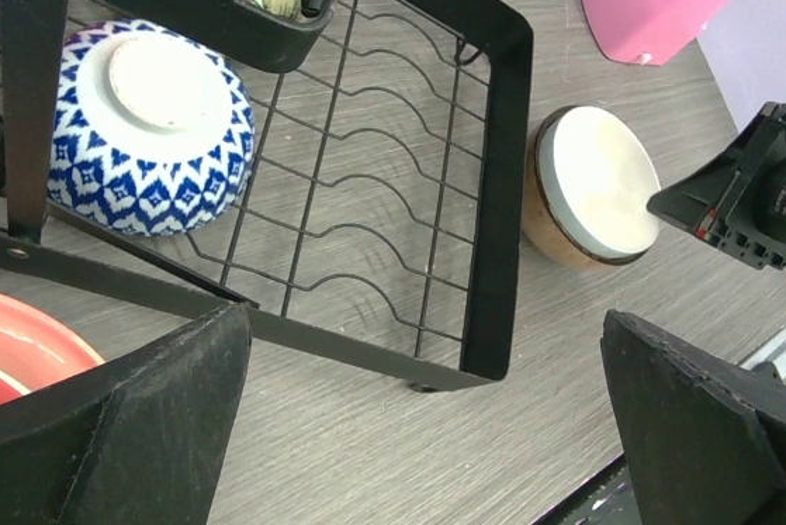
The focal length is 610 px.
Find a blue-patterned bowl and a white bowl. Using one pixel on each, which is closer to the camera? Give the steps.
Blue-patterned bowl: pixel (151, 162), depth ≈ 28.0 cm
White bowl: pixel (598, 172), depth ≈ 44.6 cm
Compare the depths: 28.0 < 44.6
Closer: blue-patterned bowl
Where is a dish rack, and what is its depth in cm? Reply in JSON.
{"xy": [432, 123], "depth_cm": 47.1}
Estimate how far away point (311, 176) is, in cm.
38.6
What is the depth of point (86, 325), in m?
0.308
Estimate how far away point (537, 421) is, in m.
0.447
